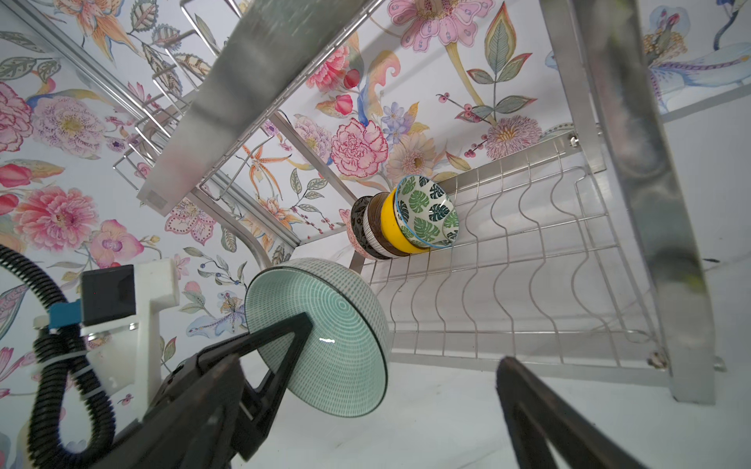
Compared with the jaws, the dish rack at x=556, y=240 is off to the right.
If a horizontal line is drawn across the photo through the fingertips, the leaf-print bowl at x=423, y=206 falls above it.
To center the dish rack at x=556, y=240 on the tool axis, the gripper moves 24 centimeters right and 8 centimeters down.
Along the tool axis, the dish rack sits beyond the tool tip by 23 centimeters.
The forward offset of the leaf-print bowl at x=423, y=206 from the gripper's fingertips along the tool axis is 36 centimeters.
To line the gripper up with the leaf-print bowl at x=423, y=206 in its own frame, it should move 9 centimeters right and 9 centimeters down.
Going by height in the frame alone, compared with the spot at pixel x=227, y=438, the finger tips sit higher.
